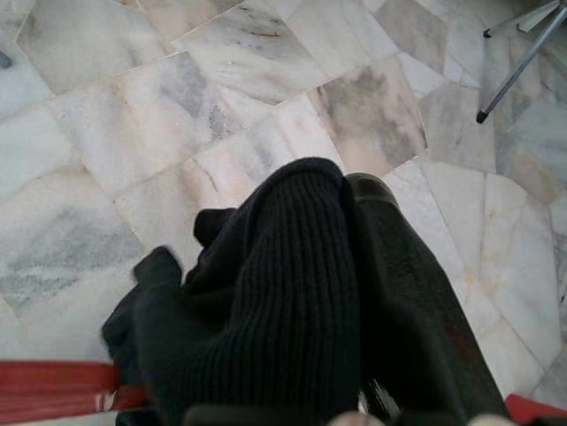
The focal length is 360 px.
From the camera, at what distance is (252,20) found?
100.7 cm

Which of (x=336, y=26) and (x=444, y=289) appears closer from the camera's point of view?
(x=444, y=289)

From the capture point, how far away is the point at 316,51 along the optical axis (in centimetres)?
103.4

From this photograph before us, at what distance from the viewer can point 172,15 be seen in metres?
0.939

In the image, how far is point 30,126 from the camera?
2.453 ft

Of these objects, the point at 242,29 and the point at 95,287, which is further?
the point at 242,29

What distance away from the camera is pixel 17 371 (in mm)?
101

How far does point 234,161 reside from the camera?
2.777ft

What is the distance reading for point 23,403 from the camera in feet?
0.328

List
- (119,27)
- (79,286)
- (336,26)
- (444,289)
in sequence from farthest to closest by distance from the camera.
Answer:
(336,26), (119,27), (79,286), (444,289)

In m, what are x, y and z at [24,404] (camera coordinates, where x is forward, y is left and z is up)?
(0.100, 0.073, -0.054)

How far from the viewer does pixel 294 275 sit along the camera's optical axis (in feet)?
0.198

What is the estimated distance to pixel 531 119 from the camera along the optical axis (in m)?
1.189

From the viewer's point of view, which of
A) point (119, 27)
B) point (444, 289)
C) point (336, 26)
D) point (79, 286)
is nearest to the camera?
point (444, 289)

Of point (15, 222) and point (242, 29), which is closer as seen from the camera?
point (15, 222)

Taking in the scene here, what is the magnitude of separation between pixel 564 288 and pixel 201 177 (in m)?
1.018

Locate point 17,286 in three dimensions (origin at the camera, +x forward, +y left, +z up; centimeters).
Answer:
(65.9, 49.2, -14.2)

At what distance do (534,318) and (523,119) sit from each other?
0.645 m

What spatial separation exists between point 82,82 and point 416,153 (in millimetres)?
863

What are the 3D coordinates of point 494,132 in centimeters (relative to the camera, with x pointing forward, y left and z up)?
(111.9, -66.1, 24.0)

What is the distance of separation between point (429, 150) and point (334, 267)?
105.8cm

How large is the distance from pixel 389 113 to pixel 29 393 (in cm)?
105.1

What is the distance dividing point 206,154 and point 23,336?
0.495 metres
